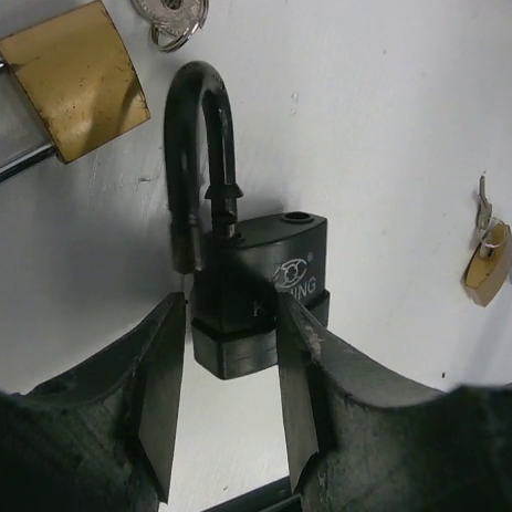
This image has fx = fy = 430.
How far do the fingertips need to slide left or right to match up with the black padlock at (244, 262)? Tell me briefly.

Approximately 0.2 inches to the right.

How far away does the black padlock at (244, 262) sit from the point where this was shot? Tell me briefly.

About 5.4 inches from the camera.

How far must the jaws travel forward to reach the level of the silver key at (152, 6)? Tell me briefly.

The silver key at (152, 6) is 1.6 inches ahead.

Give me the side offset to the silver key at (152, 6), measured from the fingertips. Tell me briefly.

Around 0.8 inches to the left.

